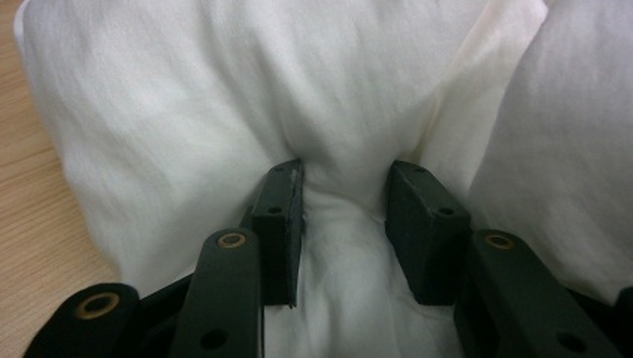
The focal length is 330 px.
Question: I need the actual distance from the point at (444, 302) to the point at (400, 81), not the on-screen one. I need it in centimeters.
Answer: 6.1 cm.

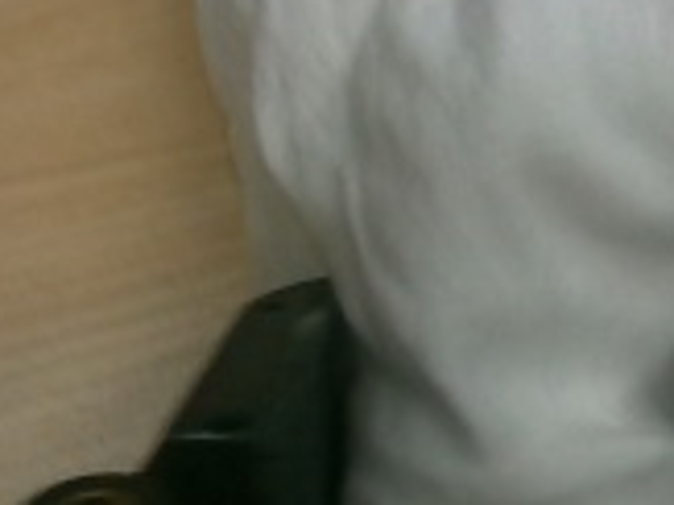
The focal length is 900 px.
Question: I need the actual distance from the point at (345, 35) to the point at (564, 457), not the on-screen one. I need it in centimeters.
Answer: 5.9 cm.

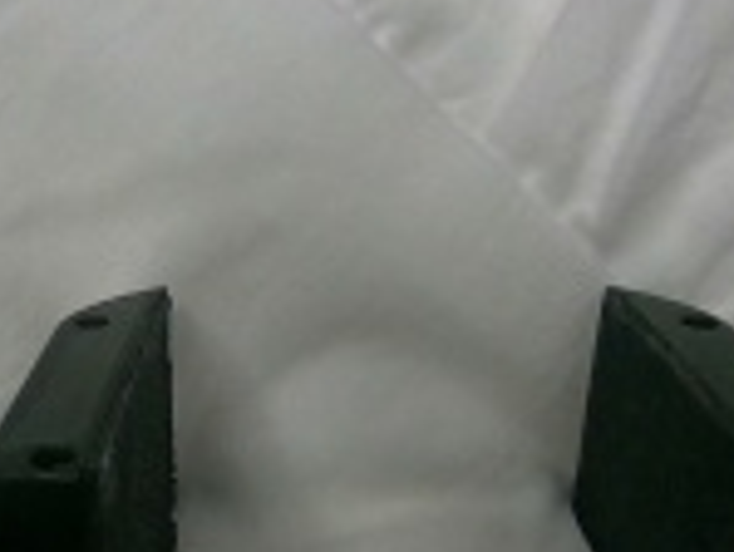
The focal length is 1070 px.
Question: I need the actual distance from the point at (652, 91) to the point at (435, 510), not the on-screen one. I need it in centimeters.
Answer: 6.8 cm.

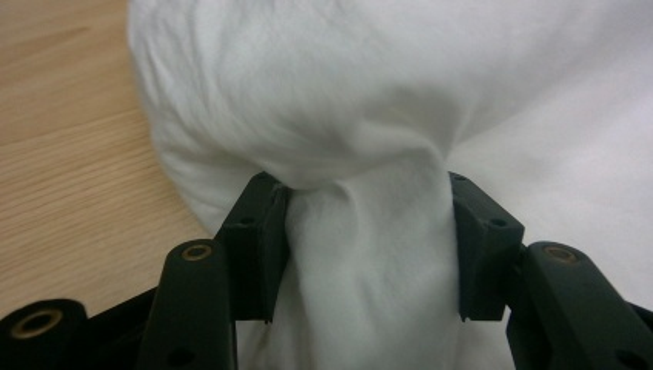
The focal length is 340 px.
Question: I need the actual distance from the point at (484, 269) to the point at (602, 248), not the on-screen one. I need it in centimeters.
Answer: 6.7 cm.

